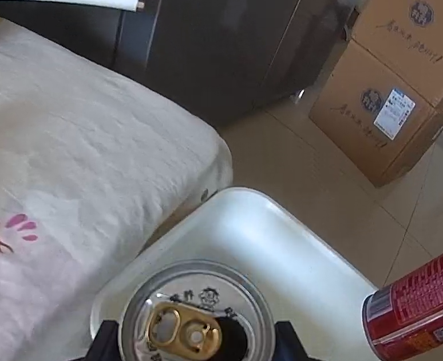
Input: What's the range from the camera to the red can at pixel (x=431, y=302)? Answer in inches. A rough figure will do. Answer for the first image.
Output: Roughly 6 inches from the viewpoint.
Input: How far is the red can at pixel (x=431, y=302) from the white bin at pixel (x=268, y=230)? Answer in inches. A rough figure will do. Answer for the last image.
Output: Estimated: 8 inches.
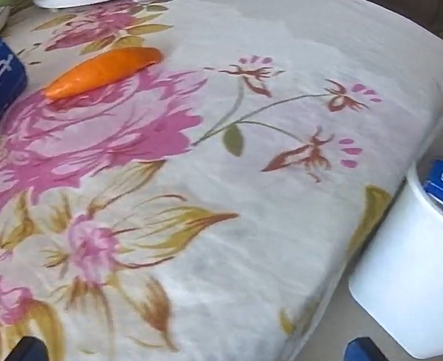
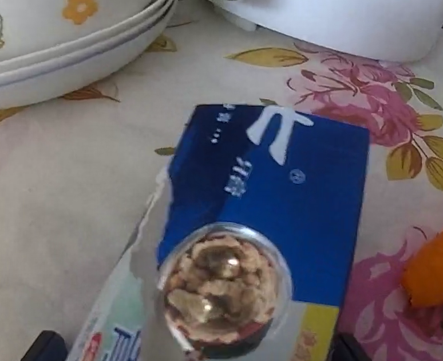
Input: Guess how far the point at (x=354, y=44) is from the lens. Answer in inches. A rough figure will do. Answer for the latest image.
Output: Roughly 8 inches.
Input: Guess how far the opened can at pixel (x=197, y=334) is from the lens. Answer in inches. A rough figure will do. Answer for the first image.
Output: 4 inches.
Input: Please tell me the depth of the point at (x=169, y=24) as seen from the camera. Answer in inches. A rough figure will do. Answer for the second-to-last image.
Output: Depth: 12 inches.
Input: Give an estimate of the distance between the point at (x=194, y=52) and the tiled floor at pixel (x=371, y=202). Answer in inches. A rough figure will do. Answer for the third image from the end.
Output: About 25 inches apart.
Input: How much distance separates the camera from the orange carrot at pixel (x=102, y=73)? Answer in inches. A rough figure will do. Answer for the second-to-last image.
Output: Somewhere near 10 inches.
